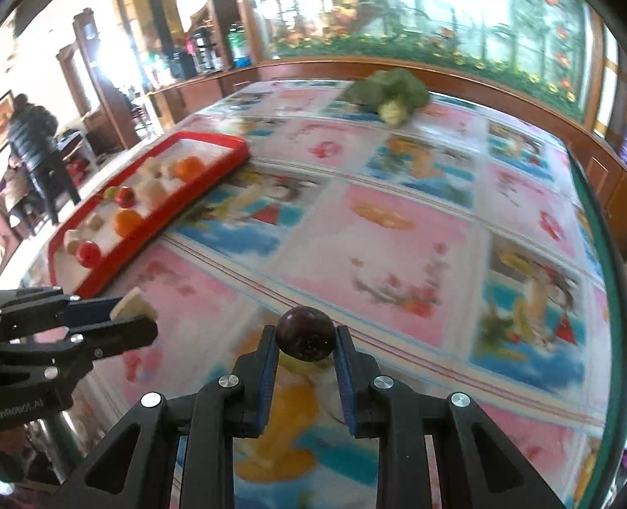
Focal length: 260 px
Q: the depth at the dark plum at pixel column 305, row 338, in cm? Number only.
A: 10.6
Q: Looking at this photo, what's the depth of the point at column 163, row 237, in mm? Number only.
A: 234
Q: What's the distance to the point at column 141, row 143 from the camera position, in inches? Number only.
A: 109.0
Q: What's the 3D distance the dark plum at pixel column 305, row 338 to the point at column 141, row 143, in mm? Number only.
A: 3919
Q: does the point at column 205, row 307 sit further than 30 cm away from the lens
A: no
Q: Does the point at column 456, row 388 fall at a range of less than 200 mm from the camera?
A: yes
